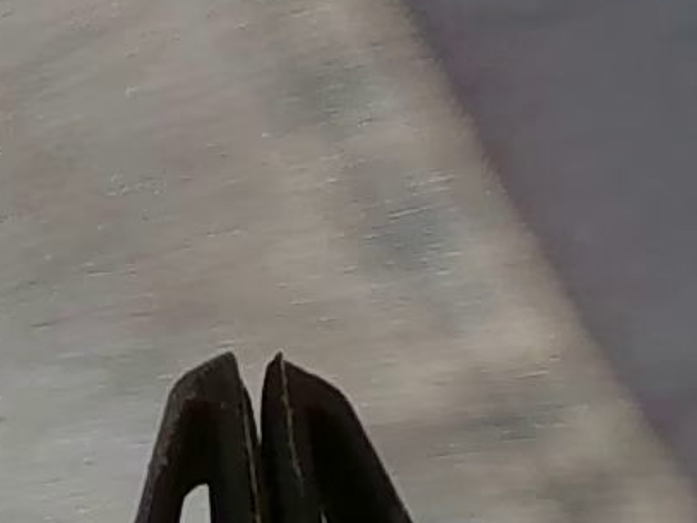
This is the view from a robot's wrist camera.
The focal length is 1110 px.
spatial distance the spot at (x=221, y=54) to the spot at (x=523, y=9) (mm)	42
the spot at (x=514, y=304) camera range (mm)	166
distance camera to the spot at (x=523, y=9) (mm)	164
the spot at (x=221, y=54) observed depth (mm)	160
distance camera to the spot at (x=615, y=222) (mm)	161
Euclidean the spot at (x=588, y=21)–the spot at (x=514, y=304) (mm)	40
